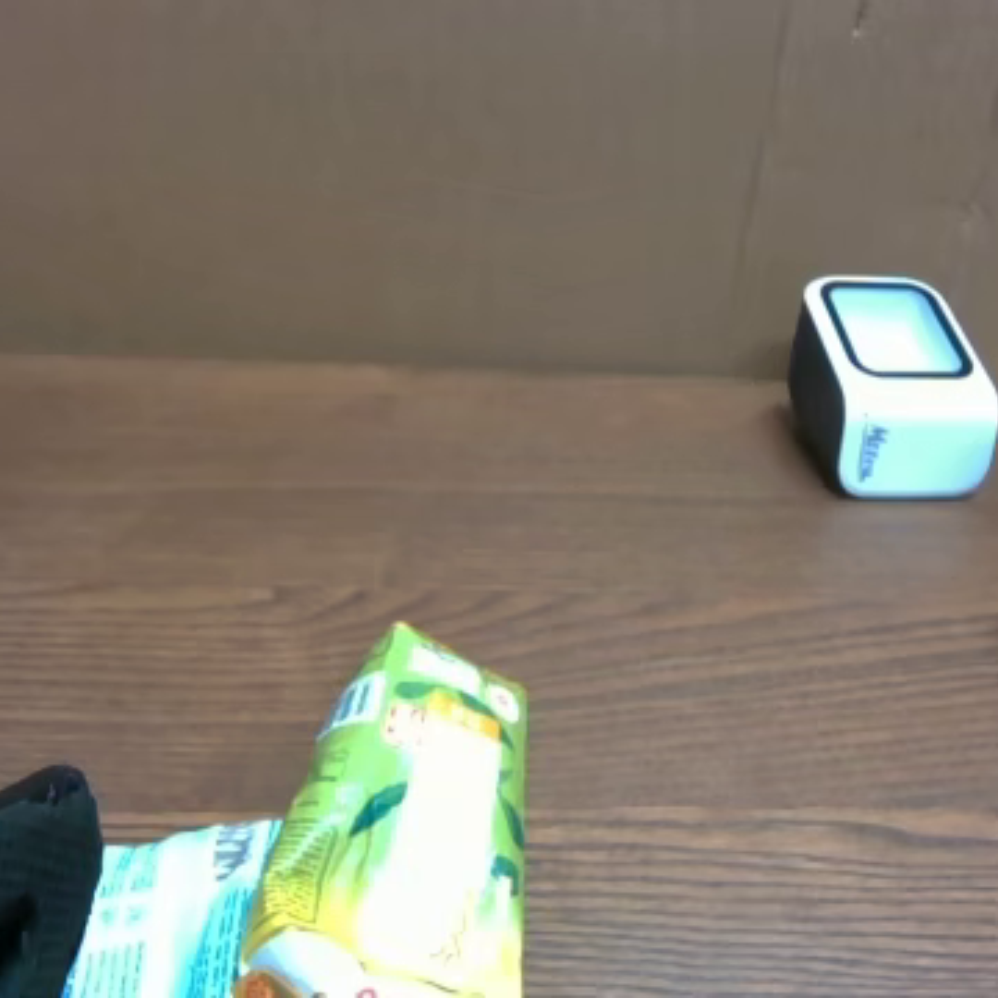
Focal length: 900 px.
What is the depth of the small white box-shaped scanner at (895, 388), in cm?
48.6
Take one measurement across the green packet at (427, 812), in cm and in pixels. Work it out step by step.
Real size ≈ 6.5 cm
Edges: (290, 810), (523, 814)
Apparent size = √((523 - 290)² + (814 - 810)²) = 233 px
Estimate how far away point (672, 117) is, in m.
0.555
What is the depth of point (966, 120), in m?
0.558
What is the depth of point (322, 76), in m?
0.541
